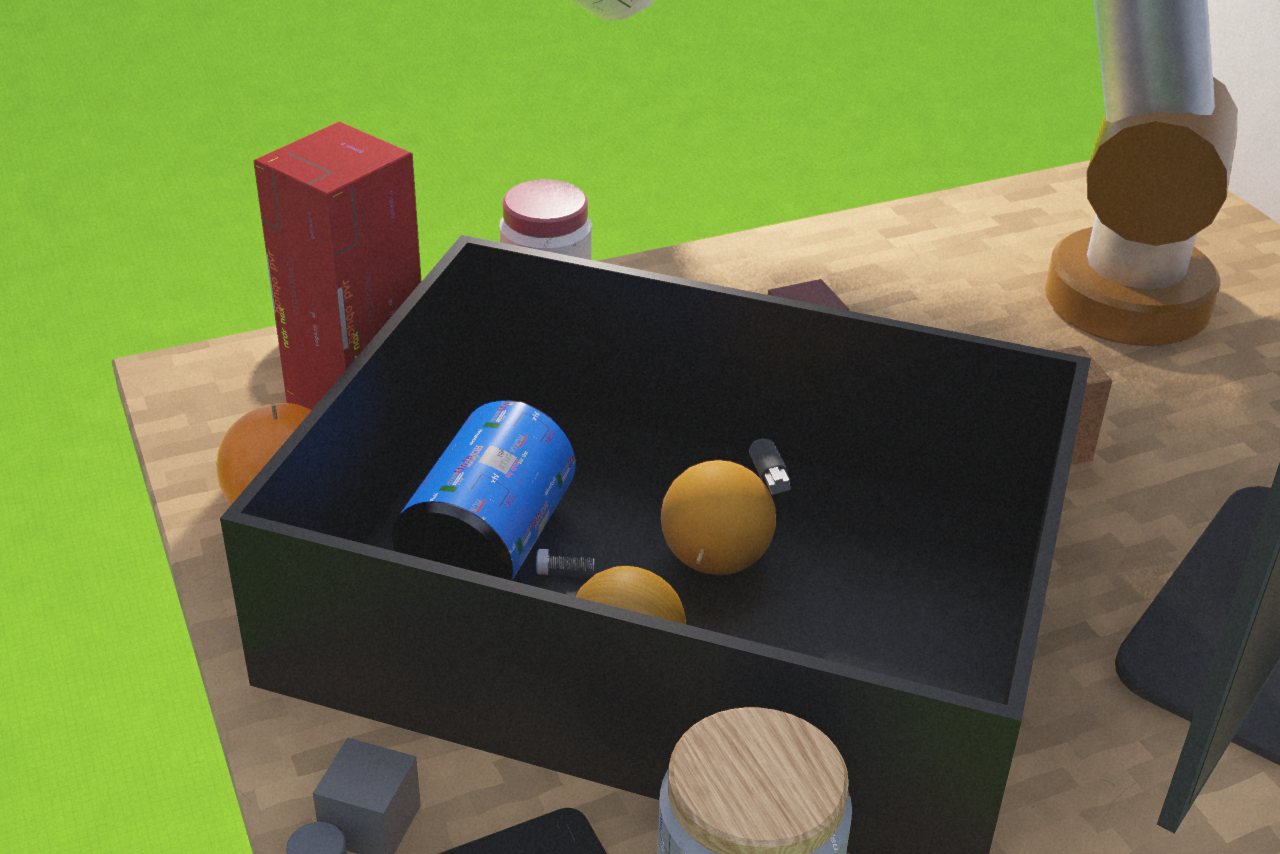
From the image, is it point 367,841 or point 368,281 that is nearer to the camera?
point 367,841

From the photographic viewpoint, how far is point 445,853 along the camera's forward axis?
772 millimetres

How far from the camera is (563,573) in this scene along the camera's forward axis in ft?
3.09

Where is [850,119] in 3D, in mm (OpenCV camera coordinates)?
(436, -637, 3291)

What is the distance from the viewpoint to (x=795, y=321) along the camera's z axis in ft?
3.19

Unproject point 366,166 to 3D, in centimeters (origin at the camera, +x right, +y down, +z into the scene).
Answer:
(-16.3, -15.5, 94.3)

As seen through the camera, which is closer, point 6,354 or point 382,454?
point 382,454

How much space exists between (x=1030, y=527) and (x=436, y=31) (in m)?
2.87

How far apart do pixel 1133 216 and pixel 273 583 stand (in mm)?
648

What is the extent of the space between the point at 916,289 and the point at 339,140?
46.7 cm

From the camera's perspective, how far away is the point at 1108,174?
1095 millimetres

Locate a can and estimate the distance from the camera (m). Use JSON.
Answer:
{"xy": [489, 491], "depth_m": 0.890}

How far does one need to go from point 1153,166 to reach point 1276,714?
401 mm

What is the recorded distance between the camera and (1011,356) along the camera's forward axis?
93.6cm

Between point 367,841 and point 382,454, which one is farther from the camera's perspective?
point 382,454

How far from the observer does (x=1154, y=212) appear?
1099 mm

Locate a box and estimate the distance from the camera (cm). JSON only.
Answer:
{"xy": [335, 249], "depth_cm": 94.0}

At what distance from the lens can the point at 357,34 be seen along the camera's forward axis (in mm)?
3576

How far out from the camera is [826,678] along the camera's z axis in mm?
724
